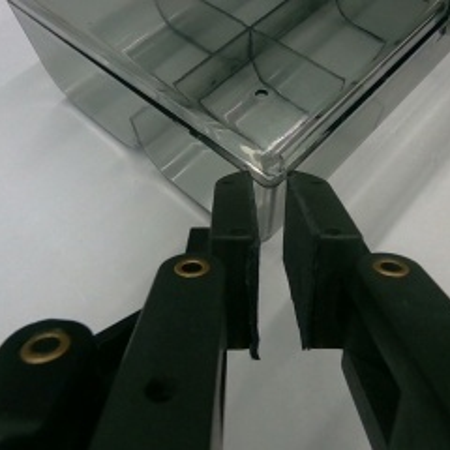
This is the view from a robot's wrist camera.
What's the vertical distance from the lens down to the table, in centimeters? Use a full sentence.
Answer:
The lens's height over the table is 13.0 cm.
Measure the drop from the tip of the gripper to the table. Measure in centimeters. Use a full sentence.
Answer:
To bring its tips level with the table, the hand must descend 3.7 cm.
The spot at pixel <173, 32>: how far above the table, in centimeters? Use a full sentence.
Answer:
Measured up from the table, the spot at pixel <173, 32> is at 0.0 cm.
